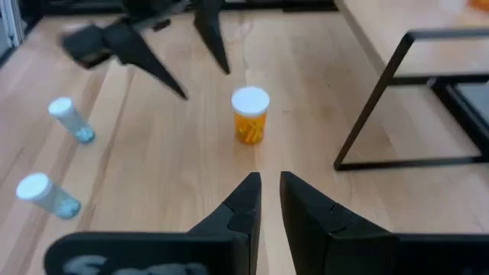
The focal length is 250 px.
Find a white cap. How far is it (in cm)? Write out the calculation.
Position in the image: (250, 99)
Endpoints: (231, 101), (269, 101)
Apparent size = 269 - 231 = 38 px
Physical size: about 4.3 cm
Distance from the camera = focal length * physical size / apparent size = 250 * 4.3 / 38 = 28.3 cm
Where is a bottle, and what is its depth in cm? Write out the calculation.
Position in the image: (38, 191)
Endpoints: (21, 181), (80, 209)
Apparent size = sqrt((80 - 21)^2 + (209 - 181)^2) = 65 px
Physical size: about 6.4 cm
Distance from the camera = focal length * physical size / apparent size = 250 * 6.4 / 65 = 24.6 cm
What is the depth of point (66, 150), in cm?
32.4
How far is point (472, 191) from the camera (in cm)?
29.5
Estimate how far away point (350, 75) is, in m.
0.419
